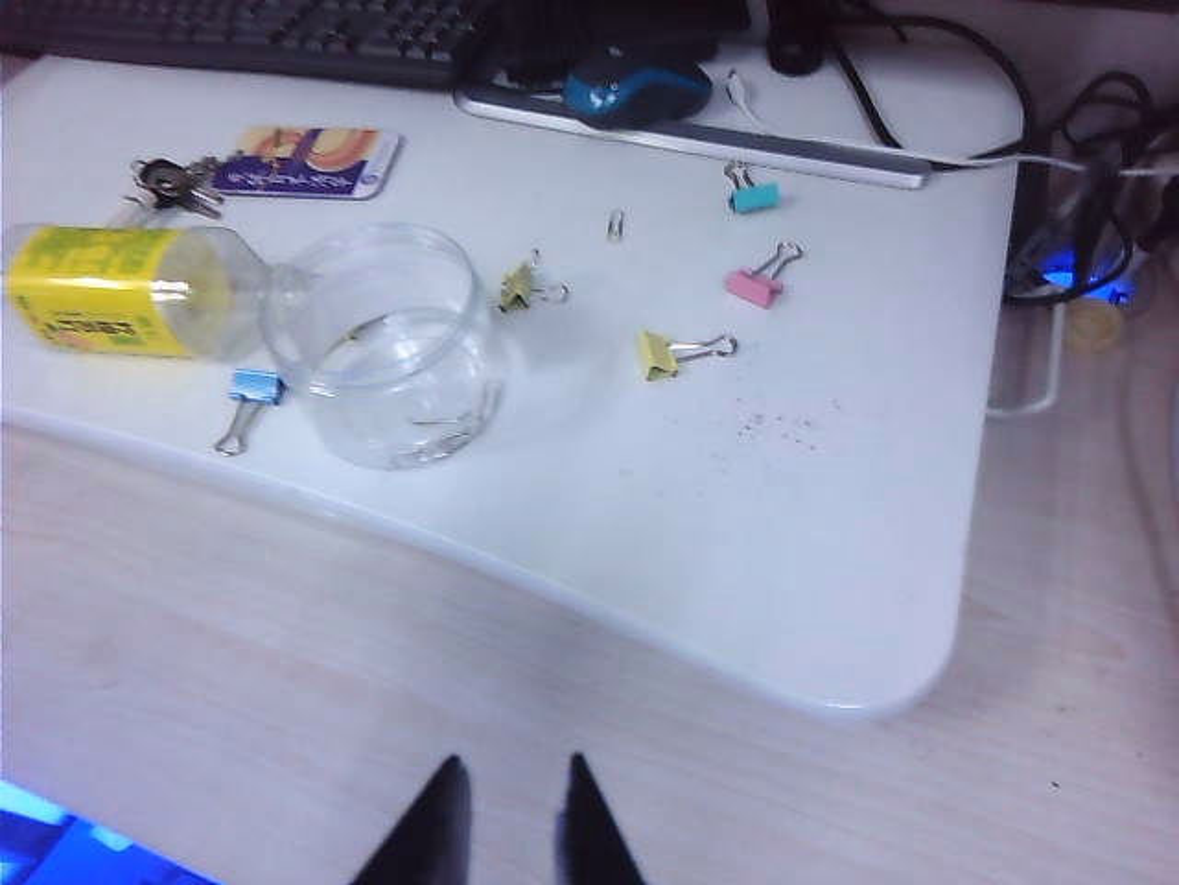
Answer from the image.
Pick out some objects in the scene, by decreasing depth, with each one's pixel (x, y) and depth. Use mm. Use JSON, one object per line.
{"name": "purple card", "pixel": [268, 161], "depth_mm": 548}
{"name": "computer mouse", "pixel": [614, 89], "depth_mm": 506}
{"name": "silver paper clip", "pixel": [616, 224], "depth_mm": 489}
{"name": "blue binder clip", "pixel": [747, 196], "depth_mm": 473}
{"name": "yellow binder clip", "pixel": [518, 286], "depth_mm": 450}
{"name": "clear plastic jar", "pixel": [380, 330], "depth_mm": 450}
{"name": "pink binder clip", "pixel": [761, 286], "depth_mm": 433}
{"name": "blue binder clip", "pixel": [253, 389], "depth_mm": 427}
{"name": "yellow binder clip", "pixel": [660, 356], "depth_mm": 416}
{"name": "plastic bottle", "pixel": [148, 292], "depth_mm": 411}

